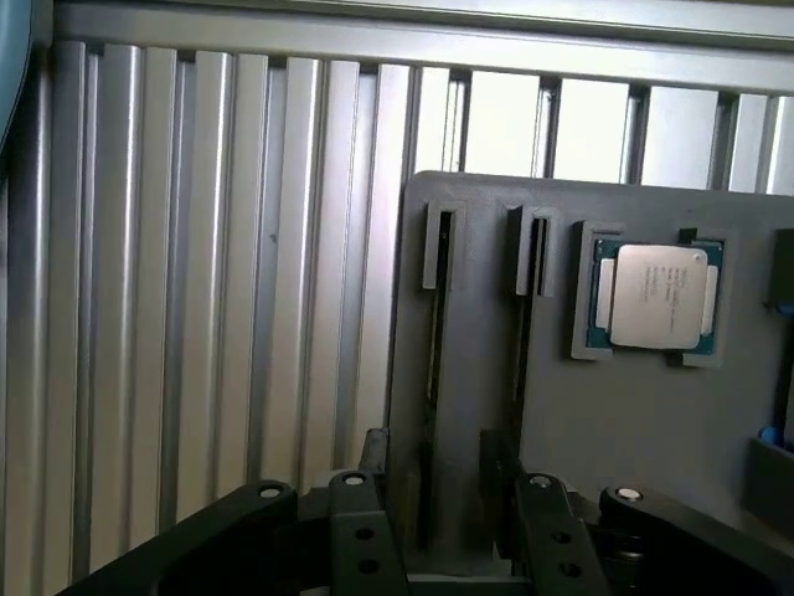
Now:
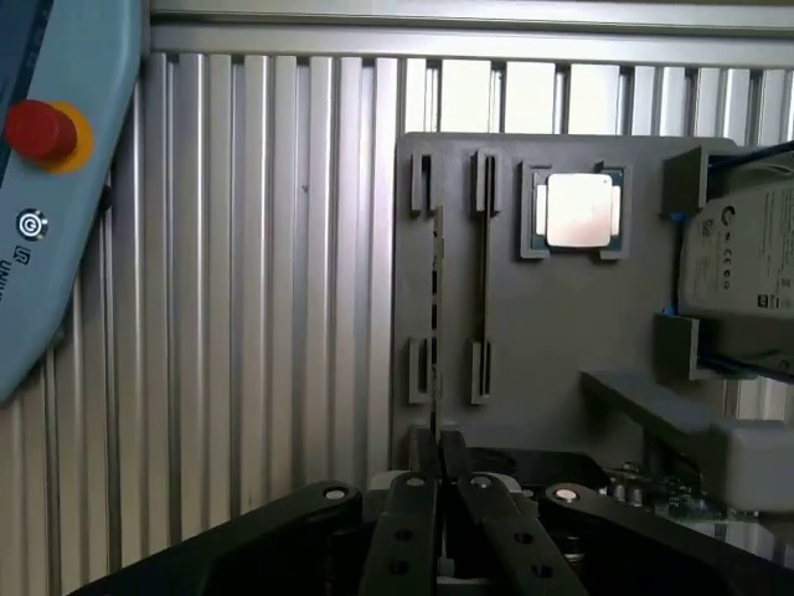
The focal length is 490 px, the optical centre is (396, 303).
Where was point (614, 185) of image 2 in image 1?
[710, 264]
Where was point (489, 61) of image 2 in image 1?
[538, 76]
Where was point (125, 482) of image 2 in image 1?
out of view
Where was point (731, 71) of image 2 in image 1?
out of view
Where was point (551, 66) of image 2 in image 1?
[624, 87]
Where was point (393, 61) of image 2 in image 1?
[404, 69]
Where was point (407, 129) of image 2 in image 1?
[419, 166]
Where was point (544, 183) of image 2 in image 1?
[611, 256]
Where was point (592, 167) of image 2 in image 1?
[678, 235]
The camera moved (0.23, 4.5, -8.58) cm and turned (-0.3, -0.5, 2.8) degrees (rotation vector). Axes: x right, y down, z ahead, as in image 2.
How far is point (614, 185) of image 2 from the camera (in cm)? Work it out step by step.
Match in image 1: (710, 264)
Lens distortion: small
With the camera's turn undone = (710, 264) rotated by (0.3, 0.5, -2.8) degrees = (714, 246)
Disparity in x = 714 - 614 = 100 px
Pixels from centre = 714 - 396 = 318 px
Depth = (focal length · move right - pixels from centre · move ahead) / disparity = (490 · 0.23 - 318 · (-8.58)) / 100 = (112.7 - (-2728.44)) / 100 = 2841.14 / 100 = 28.4 cm
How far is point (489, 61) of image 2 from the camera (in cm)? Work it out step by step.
Match in image 1: (538, 76)
Lens distortion: small
With the camera's turn undone = (538, 76) rotated by (0.3, 0.5, -2.8) degrees = (532, 65)
Disparity in x = 532 - 489 = 43 px
Pixels from centre = 532 - 396 = 136 px
Depth = (focal length · move right - pixels from centre · move ahead) / disparity = (490 · 0.23 - 136 · (-8.58)) / 43 = (112.7 - (-1166.88)) / 43 = 1279.58 / 43 = 29.8 cm
